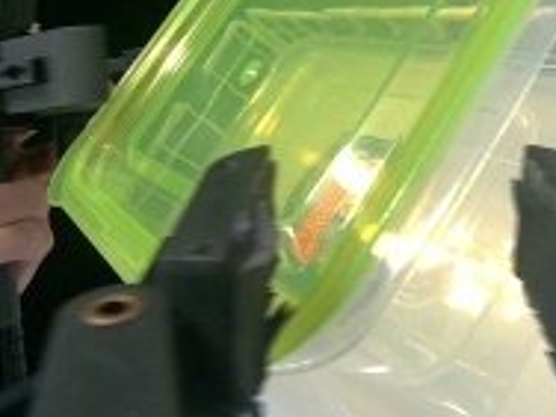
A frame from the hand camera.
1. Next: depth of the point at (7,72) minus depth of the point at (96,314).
13.5 centimetres behind.
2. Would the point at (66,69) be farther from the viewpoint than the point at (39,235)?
no
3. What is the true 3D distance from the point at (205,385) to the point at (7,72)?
It comes to 16.1 centimetres.
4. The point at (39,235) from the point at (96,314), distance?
I get 24.2 centimetres.
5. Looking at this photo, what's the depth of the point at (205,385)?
About 7.8 centimetres.
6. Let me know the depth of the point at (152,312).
Around 7.0 centimetres.
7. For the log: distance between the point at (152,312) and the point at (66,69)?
About 16.1 centimetres.
